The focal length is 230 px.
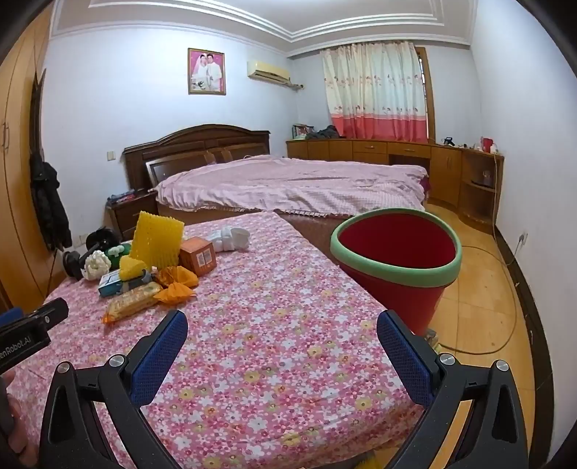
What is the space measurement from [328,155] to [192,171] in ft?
6.699

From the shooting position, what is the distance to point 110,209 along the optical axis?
4.815 ft

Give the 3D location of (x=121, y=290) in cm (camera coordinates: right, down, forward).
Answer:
(-25.6, 8.2, 26.9)

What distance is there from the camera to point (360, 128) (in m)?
2.990

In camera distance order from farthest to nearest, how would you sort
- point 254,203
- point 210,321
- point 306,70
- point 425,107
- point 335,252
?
point 306,70 > point 425,107 > point 254,203 > point 335,252 > point 210,321

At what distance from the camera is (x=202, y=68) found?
6.714ft

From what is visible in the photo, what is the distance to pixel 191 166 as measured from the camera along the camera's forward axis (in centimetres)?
218.1

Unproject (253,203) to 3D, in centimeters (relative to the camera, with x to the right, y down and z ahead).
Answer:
(-17.4, -15.7, 111.9)

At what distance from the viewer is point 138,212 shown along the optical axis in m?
1.599

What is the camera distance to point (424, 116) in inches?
97.73

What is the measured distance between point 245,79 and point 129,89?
5.437ft

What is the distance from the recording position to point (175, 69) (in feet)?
5.890

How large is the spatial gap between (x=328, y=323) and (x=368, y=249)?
298mm

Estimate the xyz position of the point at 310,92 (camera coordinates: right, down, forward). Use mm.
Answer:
(393, -2477, 3378)

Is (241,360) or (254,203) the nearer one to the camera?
(241,360)

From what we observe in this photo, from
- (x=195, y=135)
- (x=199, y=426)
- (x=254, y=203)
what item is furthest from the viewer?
(x=195, y=135)

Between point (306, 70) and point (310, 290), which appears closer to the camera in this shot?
point (310, 290)

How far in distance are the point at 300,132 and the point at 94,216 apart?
10.819ft

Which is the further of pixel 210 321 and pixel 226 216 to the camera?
pixel 226 216

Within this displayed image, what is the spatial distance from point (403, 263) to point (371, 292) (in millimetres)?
219

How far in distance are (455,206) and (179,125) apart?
3.303 m

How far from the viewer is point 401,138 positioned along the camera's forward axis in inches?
110.43

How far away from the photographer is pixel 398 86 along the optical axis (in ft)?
8.211
